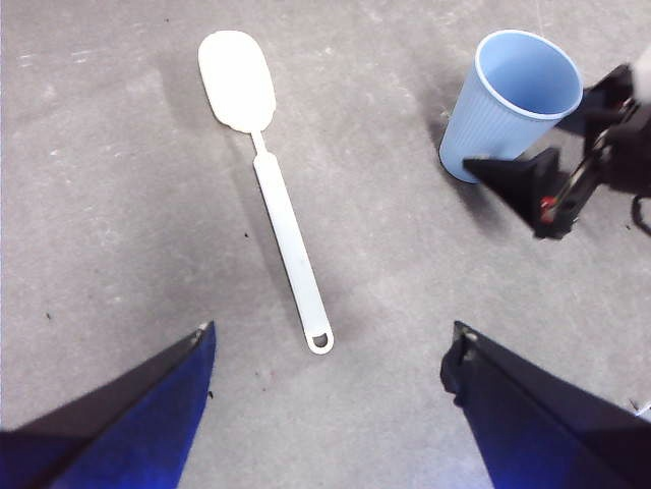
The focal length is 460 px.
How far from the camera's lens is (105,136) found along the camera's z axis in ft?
1.270

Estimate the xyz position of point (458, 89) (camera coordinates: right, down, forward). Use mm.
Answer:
(128, -160, 474)

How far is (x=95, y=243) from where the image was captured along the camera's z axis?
0.348 m

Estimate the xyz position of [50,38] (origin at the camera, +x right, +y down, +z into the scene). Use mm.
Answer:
(-257, -188, 420)

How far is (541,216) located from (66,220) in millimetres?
352

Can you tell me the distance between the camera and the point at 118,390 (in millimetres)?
80

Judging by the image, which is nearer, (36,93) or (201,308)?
(201,308)

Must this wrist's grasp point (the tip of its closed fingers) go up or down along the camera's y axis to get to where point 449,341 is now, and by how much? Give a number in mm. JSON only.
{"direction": "down", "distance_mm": 45}

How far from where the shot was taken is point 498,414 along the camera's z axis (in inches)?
3.55

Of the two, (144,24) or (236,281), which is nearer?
(236,281)

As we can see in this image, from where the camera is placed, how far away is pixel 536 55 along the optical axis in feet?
1.206

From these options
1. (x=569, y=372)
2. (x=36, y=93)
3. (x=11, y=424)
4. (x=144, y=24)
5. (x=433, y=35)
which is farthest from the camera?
(x=433, y=35)

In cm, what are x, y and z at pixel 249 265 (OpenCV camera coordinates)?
(-6.5, 1.6, 36.0)

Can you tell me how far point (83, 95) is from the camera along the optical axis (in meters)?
0.400

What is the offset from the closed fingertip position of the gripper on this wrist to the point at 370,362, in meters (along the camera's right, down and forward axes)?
(0.027, 0.057, 0.220)

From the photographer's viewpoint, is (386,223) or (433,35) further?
(433,35)

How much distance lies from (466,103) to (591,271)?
0.187 meters

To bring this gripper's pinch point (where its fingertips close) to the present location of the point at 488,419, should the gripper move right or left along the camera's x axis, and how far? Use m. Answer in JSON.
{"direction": "right", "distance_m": 0.031}

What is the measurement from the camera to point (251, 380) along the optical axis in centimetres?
32.5

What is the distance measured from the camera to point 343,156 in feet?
1.370

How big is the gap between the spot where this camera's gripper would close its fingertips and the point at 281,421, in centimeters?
4.4

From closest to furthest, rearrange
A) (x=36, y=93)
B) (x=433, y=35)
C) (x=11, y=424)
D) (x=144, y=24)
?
(x=11, y=424), (x=36, y=93), (x=144, y=24), (x=433, y=35)

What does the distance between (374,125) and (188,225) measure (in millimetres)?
196

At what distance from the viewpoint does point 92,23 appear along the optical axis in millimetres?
434

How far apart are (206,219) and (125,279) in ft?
0.246

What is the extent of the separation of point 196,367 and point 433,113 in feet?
1.335

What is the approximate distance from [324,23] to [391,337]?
1.091 feet
